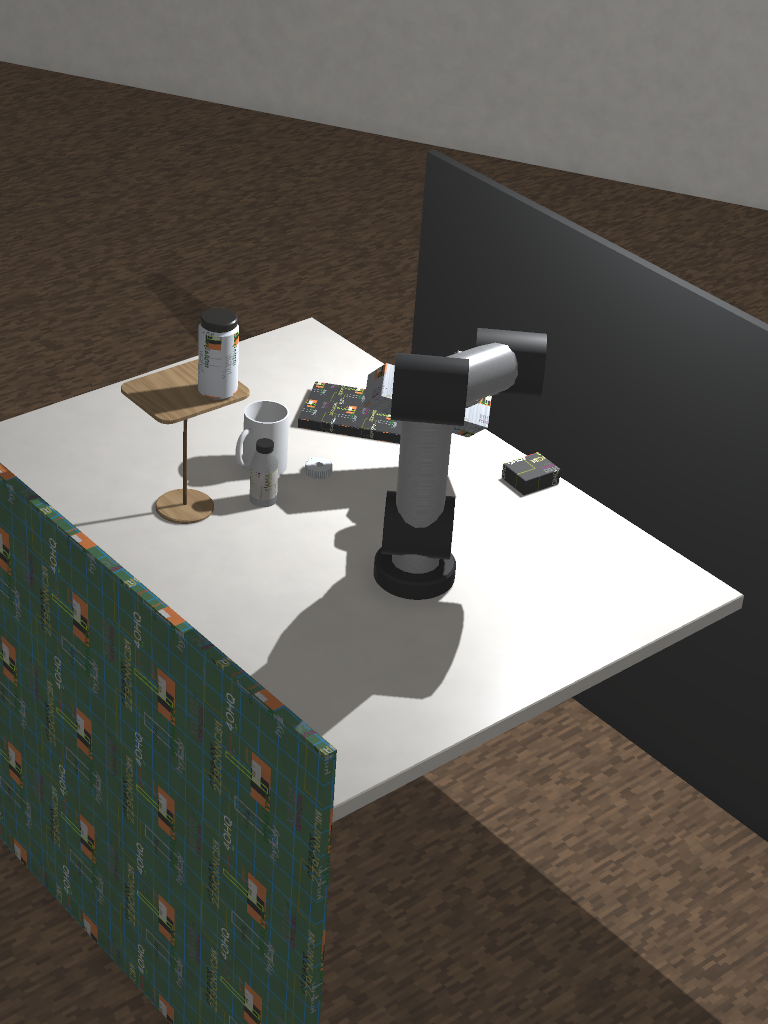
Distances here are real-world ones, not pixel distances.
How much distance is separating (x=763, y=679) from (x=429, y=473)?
997 mm

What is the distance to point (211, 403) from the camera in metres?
3.156

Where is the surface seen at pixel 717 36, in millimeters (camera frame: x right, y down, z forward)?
(1035, -1476, 6036)

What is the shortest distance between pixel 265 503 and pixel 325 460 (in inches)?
6.63

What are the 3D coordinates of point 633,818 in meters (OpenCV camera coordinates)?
(0.493, 0.605, 3.838)

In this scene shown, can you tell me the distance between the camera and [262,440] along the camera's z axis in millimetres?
3299

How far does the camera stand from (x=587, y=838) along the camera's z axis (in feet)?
12.411

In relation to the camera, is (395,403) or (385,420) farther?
(385,420)

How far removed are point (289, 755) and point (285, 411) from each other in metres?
0.865

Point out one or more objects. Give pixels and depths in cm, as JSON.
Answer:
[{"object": "bottle", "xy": [264, 474], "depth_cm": 330.0}, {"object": "gear", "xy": [318, 468], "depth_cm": 342.3}]

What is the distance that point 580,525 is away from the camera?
3.352 meters

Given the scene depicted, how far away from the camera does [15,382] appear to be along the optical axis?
5085 millimetres

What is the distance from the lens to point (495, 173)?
6383 mm

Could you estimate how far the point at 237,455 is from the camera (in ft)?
11.043

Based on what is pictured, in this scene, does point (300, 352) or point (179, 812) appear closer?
point (179, 812)

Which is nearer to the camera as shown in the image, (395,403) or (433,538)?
(395,403)

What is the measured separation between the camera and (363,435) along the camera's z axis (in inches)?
139.46

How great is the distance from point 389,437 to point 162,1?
354.2cm
